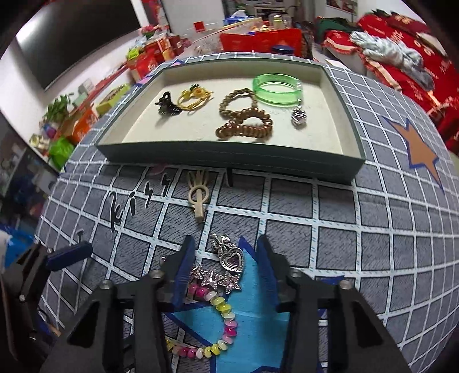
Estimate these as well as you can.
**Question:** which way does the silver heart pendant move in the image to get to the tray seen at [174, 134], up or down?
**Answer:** up

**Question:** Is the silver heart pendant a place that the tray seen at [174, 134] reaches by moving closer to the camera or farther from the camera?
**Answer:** closer

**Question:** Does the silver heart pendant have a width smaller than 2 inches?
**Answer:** yes

